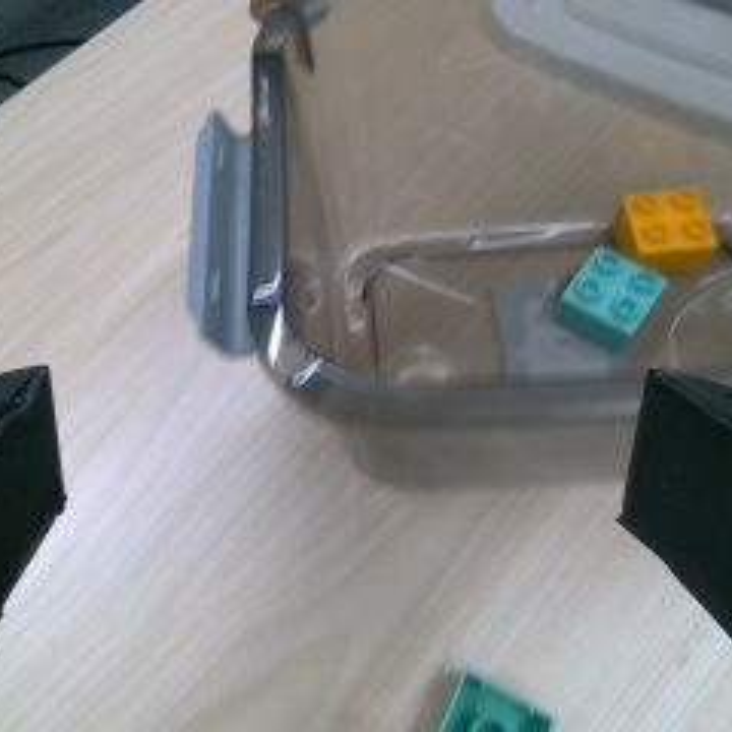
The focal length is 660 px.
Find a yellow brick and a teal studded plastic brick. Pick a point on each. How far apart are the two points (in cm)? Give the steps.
Yellow brick: at (663, 230), depth ~ 28.5 cm
Teal studded plastic brick: at (614, 291), depth ~ 27.6 cm
Offset across the image ~ 3.8 cm
Depth offset = 28.5 - 27.6 = 0.9 cm
Distance = sqrt(offset across the image**2 + depth offset**2) = sqrt(3.8**2 + 0.9**2) = 3.9 cm
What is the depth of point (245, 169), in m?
0.227
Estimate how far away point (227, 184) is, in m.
0.221
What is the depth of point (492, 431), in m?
0.154
